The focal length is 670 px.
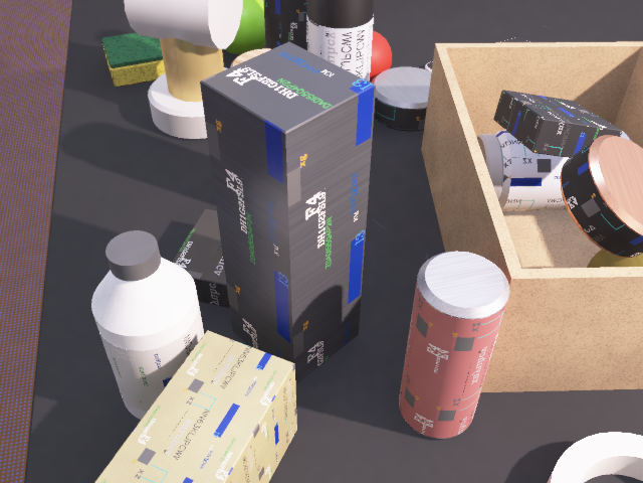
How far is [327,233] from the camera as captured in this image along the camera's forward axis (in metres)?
0.417

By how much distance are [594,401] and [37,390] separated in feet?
1.319

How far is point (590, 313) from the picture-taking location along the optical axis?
0.431m

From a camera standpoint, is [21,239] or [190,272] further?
[21,239]

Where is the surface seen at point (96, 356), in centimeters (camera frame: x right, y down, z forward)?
(-17.0, 8.7, 51.0)

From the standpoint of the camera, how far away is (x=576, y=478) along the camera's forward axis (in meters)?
0.415

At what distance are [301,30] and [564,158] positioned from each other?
312mm

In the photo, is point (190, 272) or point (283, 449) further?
point (190, 272)

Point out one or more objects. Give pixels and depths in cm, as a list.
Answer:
- bottle (145, 318): 40.1 cm
- box (291, 199): 37.2 cm
- can (450, 341): 38.6 cm

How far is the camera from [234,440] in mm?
374

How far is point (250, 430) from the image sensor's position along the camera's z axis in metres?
0.378

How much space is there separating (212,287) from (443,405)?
20.6 cm

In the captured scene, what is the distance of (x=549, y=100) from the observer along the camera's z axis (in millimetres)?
579

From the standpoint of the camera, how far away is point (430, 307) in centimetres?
37.9

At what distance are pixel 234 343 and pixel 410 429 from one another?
141 millimetres

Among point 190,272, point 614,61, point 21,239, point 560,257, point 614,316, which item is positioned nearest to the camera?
point 614,316

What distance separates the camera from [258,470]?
40.8 centimetres

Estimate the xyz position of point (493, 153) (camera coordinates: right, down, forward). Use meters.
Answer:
(0.150, -0.076, 0.584)
